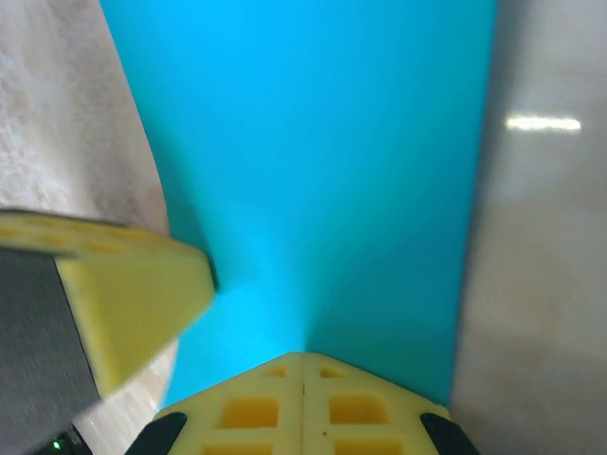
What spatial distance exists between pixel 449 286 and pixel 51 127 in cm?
18.7

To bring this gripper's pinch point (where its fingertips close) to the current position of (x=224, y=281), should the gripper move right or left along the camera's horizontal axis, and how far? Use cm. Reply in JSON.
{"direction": "left", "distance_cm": 2.3}

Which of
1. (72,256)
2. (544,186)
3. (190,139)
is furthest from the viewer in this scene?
(190,139)

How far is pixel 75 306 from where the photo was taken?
74 millimetres

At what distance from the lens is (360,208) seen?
0.07 m

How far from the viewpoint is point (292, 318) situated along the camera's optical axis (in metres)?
0.09

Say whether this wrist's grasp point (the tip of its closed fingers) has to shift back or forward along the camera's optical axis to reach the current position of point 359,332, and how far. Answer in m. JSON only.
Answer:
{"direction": "back", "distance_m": 0.017}

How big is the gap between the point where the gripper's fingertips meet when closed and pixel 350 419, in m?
0.02

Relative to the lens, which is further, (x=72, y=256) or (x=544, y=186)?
(x=72, y=256)

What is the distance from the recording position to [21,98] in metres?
0.19

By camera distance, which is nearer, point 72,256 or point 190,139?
point 72,256

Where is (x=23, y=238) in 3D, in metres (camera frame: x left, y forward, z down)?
(0.064, 0.084, 0.002)

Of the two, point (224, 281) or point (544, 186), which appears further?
point (224, 281)

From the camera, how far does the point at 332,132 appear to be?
6.8 cm

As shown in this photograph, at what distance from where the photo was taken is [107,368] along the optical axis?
0.08 meters

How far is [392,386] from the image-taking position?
0.238 ft

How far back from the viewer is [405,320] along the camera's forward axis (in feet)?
0.22

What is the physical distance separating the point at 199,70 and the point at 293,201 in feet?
0.13

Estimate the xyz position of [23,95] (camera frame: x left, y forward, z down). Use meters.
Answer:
(0.142, 0.187, -0.069)

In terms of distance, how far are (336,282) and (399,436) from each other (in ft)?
0.10

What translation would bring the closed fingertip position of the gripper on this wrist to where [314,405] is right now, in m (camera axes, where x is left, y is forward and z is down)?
(-0.001, -0.027, -0.004)

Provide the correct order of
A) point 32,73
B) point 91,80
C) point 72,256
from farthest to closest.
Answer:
point 32,73
point 91,80
point 72,256

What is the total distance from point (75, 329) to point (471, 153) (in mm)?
79

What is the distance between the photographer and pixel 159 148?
111mm

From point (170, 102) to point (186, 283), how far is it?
0.160 feet

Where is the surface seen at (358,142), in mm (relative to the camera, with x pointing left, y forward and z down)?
(-10, 64, -15)

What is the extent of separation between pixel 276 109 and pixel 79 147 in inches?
4.72
